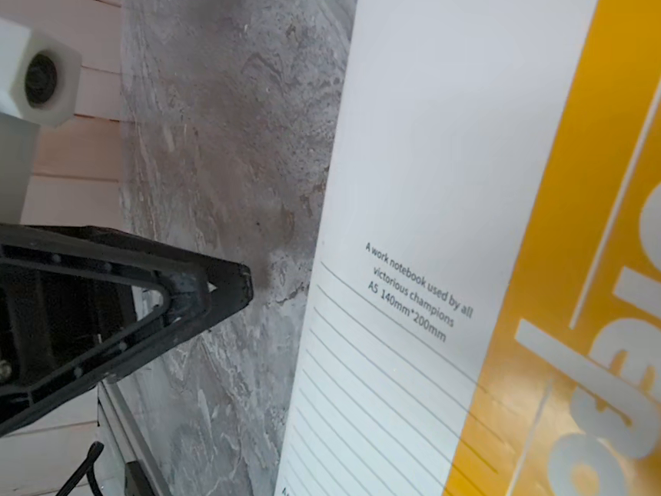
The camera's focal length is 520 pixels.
### the depth at the surface at x=75, y=247, in cm? A rough figure will do.
19 centimetres.

### the depth at the surface at x=611, y=304, in cm? A rough figure will do.
10 centimetres.

### the depth at the surface at x=223, y=187, in cm? A rough figure will do.
30 centimetres.

### the depth at the surface at x=61, y=153, in cm? A rough figure will do.
59 centimetres.

